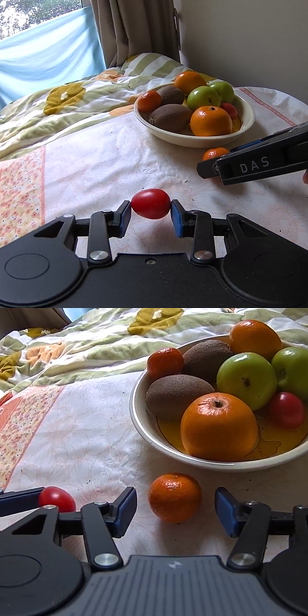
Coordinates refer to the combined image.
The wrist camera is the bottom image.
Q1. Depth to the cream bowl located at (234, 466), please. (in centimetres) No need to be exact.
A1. 15 cm.

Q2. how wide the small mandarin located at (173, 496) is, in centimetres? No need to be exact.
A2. 4 cm.

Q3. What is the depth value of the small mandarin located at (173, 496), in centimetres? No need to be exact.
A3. 15 cm.

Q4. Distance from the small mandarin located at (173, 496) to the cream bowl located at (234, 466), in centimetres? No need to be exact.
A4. 4 cm.

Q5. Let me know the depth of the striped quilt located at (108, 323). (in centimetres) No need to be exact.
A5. 102 cm.

